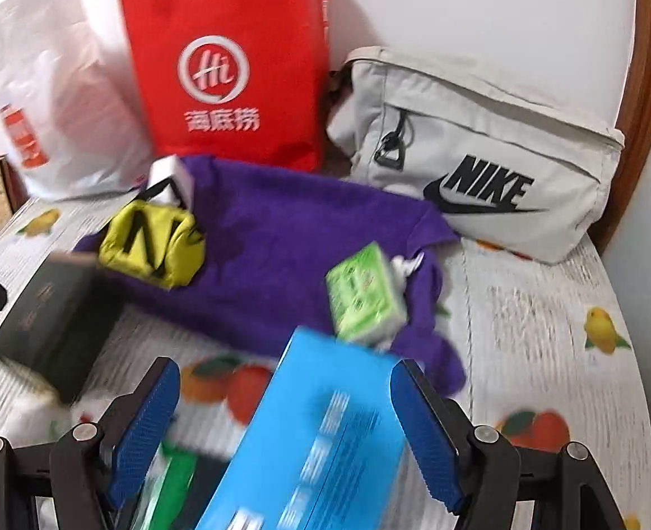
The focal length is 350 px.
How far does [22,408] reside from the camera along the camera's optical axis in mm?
193

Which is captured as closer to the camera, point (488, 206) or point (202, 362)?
point (202, 362)

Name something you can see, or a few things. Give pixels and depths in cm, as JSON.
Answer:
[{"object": "blue box", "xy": [306, 480], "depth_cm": 14.8}, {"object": "yellow pouch", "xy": [152, 245], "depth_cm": 30.5}, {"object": "purple garment", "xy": [295, 250], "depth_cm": 34.6}, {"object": "grey Nike pouch", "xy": [480, 155], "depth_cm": 31.0}, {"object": "green tissue pack", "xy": [365, 295], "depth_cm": 25.5}]

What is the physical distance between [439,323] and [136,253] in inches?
11.51

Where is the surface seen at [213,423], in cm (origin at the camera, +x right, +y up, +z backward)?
(-7.9, -11.6, -22.2)

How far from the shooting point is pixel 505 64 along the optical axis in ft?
1.250

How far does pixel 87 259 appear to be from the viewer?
24.6cm

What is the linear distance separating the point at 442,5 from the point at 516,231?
1.003ft

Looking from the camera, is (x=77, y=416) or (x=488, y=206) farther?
(x=488, y=206)

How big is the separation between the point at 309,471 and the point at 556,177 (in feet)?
1.161

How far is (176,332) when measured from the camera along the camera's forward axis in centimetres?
27.4

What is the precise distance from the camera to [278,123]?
0.375 metres

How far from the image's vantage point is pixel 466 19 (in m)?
0.349

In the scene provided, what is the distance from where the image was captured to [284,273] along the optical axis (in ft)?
1.059

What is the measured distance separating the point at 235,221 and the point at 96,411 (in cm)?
24.6

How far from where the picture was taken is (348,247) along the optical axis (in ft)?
1.155

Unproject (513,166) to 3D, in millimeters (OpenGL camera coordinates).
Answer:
(194, 99, -306)

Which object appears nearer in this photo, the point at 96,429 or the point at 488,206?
the point at 96,429
